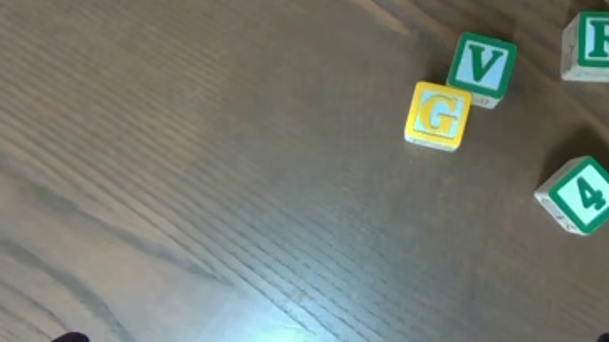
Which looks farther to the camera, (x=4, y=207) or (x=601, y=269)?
(x=4, y=207)

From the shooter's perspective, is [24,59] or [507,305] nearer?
[507,305]

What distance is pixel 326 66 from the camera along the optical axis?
327mm

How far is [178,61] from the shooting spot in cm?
34.4

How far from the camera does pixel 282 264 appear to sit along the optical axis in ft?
1.067

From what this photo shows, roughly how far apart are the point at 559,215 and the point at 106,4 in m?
0.302

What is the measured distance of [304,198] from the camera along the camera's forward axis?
0.325 metres

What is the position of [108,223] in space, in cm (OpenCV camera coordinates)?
(-12.2, 3.3, 34.7)

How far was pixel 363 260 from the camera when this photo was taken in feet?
1.039

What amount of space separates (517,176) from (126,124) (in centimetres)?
23.9

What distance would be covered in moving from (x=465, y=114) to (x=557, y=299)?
0.117m

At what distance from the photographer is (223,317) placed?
33.0 centimetres

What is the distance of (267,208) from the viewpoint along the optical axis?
1.079 feet

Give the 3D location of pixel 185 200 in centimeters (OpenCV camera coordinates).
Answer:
(-7.2, 1.8, 33.9)

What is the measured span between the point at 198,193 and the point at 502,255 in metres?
0.183

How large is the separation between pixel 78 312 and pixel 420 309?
21.1 cm

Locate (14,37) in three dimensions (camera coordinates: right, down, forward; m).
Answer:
(-0.189, -0.087, 0.366)

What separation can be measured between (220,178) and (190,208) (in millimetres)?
26

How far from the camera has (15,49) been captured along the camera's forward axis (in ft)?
1.199

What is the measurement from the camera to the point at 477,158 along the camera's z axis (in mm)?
308

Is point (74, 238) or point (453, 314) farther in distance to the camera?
point (74, 238)
